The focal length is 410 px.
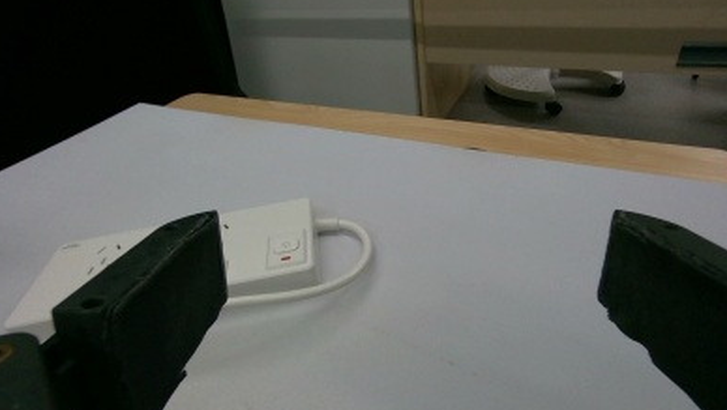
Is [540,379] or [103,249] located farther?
[103,249]

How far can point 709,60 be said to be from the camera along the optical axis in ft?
3.494

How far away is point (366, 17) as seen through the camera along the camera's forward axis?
1445mm

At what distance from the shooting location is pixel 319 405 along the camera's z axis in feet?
0.747

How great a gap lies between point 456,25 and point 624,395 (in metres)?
1.357

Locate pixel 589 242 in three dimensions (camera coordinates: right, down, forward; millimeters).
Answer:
(166, 28, 293)

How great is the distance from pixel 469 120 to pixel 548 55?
45.4 centimetres

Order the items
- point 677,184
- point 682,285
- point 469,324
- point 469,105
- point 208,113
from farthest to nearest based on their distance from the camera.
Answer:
point 469,105 > point 208,113 > point 677,184 > point 469,324 > point 682,285

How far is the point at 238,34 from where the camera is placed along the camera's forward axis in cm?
168.6

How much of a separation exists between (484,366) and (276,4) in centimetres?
161.9

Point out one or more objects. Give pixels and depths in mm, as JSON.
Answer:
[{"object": "power strip", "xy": [252, 249], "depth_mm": 304}]

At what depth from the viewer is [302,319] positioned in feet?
0.909

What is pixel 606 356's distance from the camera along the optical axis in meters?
0.223

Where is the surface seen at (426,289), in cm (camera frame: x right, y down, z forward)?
(4.4, 5.8, 28.2)

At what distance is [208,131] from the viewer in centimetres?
54.7

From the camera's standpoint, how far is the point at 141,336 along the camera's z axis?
0.215 ft

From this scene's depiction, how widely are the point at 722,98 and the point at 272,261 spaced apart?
200.4 cm

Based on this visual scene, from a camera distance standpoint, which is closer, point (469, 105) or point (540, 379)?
point (540, 379)
